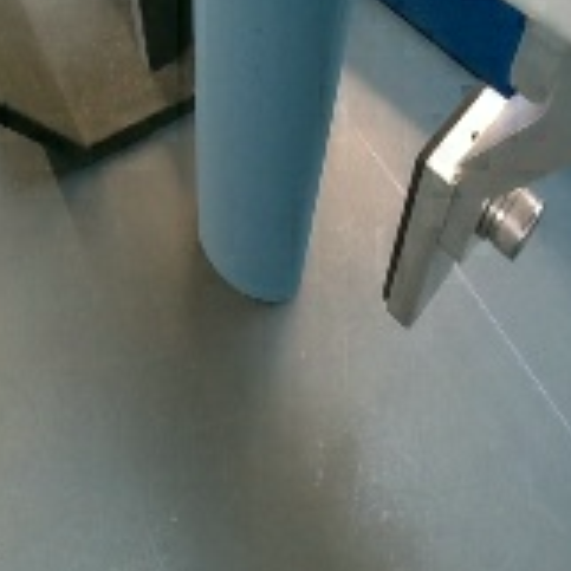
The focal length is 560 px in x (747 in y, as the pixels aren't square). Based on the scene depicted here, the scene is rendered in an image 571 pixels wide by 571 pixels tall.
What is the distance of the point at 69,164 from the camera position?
203mm

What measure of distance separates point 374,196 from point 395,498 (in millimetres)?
86

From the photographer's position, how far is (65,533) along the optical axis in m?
0.153

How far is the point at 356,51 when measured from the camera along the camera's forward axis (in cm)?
24.5

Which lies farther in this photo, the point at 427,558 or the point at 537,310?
the point at 537,310

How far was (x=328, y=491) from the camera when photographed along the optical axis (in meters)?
0.167

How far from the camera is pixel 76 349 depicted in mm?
175

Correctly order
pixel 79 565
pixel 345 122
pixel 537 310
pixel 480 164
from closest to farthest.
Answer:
1. pixel 480 164
2. pixel 79 565
3. pixel 537 310
4. pixel 345 122

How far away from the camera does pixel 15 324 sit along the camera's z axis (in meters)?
0.175

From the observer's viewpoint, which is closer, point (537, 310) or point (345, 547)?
point (345, 547)

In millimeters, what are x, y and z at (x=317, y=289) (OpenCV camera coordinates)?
(11, 1, 194)

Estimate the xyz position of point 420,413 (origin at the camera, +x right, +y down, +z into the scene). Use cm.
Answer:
(4.3, 3.0, 18.0)

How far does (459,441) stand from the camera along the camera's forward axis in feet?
0.582

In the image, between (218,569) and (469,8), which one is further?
(469,8)

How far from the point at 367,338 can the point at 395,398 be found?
1.8 centimetres

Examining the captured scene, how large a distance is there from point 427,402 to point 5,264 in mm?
145

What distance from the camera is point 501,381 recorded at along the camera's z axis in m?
0.188

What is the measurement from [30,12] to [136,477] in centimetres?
15.7

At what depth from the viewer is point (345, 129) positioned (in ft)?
0.739

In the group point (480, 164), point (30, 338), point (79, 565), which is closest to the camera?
point (480, 164)

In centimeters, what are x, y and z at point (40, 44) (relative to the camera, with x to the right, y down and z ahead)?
(-10.0, -7.4, 21.7)

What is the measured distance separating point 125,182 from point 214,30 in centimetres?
8.9

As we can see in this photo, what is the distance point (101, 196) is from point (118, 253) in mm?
21
